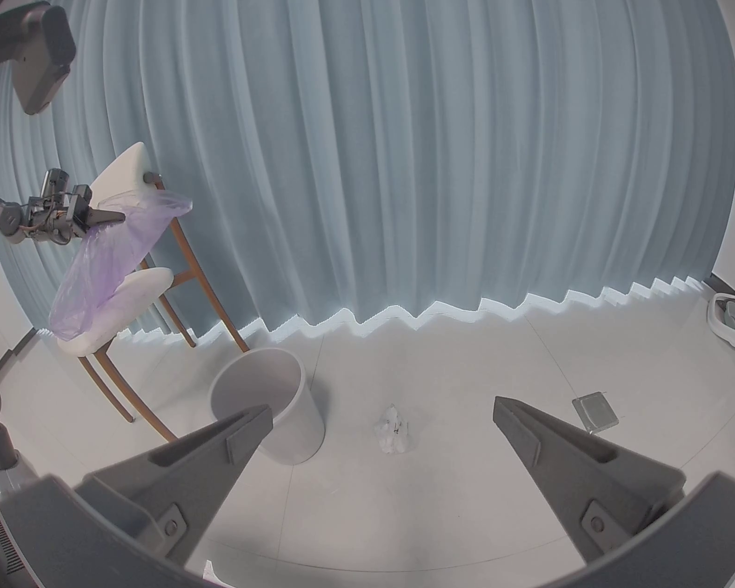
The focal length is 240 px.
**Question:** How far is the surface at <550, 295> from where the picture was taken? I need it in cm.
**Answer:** 84.5 centimeters or so.

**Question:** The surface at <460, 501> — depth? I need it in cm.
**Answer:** Its depth is about 39.5 centimeters.

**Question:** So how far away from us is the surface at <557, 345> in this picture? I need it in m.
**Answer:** I'd say 0.694 meters.

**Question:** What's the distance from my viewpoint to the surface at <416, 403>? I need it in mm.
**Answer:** That's 632 millimeters.

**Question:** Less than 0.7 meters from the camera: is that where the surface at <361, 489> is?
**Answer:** Yes.

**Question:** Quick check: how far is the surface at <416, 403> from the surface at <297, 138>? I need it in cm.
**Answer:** Best guess: 82.5 centimeters.

